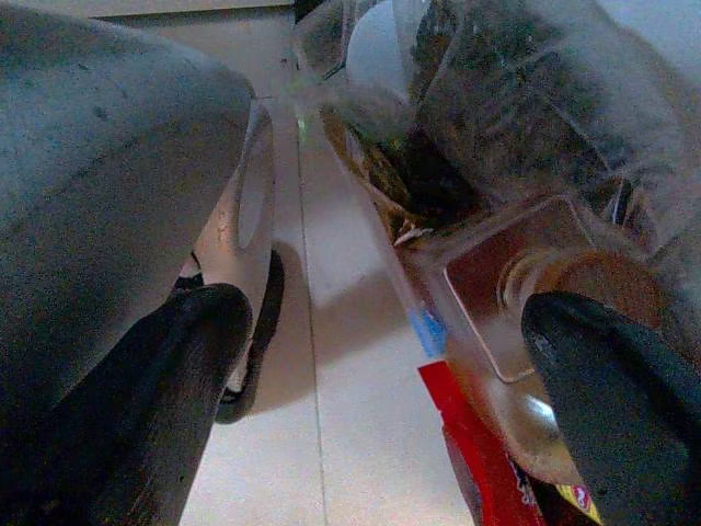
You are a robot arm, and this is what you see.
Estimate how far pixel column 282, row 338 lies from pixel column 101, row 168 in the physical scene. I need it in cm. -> Close to 45.8 centimetres.
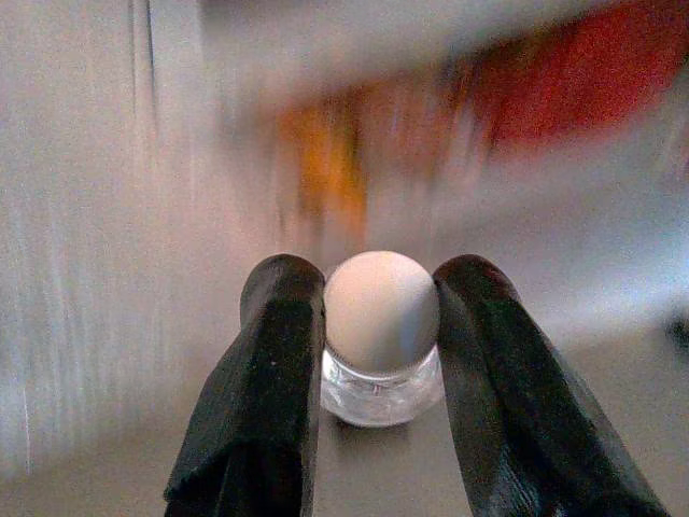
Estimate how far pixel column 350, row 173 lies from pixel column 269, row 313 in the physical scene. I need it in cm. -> Close to 31.3 centimetres.
